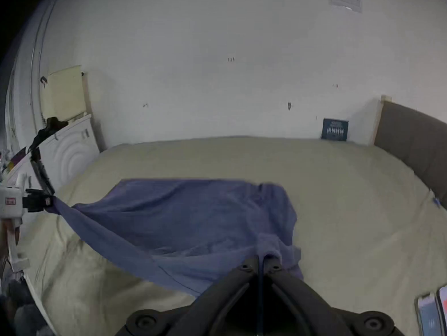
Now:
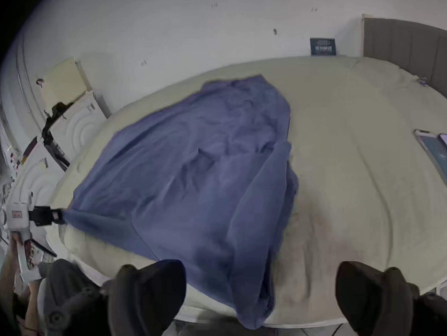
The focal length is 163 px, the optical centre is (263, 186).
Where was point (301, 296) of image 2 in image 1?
out of view
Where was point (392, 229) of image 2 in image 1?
out of view
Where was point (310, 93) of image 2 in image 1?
[326, 255]
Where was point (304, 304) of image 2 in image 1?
out of view
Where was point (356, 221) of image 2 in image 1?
out of view
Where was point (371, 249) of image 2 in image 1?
out of view
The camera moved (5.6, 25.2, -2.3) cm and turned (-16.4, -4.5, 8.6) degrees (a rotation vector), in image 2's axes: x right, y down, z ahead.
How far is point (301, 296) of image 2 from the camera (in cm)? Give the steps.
In image 1: out of view, so can't triangulate
Depth ≈ 12.7 cm
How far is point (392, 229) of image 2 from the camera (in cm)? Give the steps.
In image 1: out of view, so can't triangulate
Depth ≈ 14.1 cm
